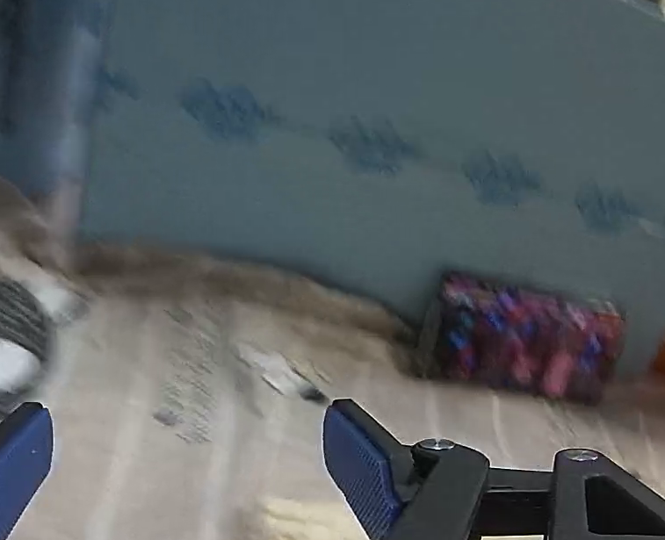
1. Looking at this photo, what's the depth of pixel (593, 217)? A rough figure will do. Don't use digits.
Four hundred twenty-nine millimetres
2. Is pixel (459, 217) at a shallower depth than the partition seen at (365, 46)? Reply YES or NO.
NO
3. How much distance separates the camera from pixel (639, 88)? A rough figure will do. Don't use digits.
Three hundred eighty-seven millimetres
4. Which one is more distant from the lens: pixel (0, 239) or pixel (194, 419)?
Pixel (0, 239)
5. How far is the partition seen at (365, 46) located from pixel (604, 165)? A rough figure will do. Don't use digits.
One hundred eighty-two millimetres
